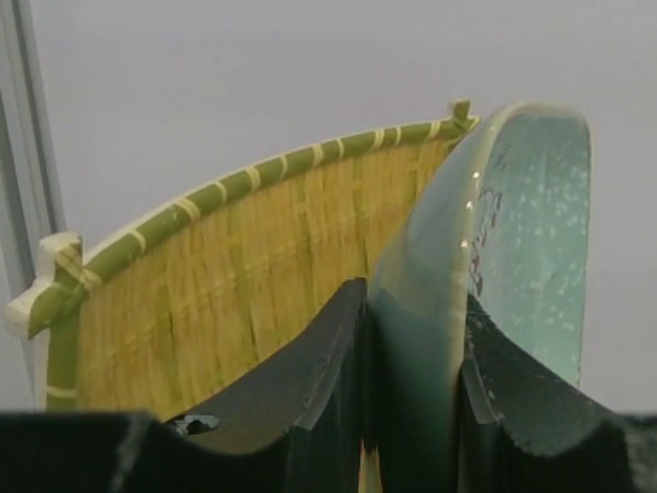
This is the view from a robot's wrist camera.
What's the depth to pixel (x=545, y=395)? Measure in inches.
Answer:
3.2 inches
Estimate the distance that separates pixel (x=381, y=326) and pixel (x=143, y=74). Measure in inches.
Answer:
13.1 inches
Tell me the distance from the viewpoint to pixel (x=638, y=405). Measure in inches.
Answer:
18.6 inches
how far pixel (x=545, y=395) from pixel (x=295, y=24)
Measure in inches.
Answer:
13.8 inches
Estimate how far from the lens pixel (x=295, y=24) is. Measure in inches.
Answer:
15.6 inches
